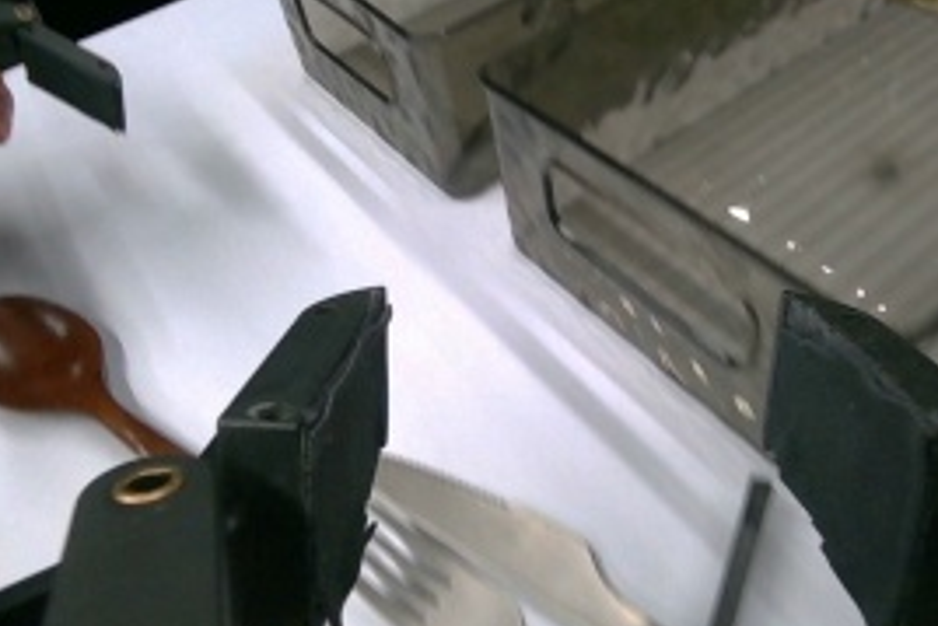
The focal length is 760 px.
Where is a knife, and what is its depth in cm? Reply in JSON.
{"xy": [505, 540], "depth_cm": 21.3}
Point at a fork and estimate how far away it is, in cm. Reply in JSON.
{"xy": [446, 606], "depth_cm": 20.4}
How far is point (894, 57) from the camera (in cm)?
34.1
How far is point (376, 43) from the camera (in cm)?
29.0
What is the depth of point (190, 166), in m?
0.364
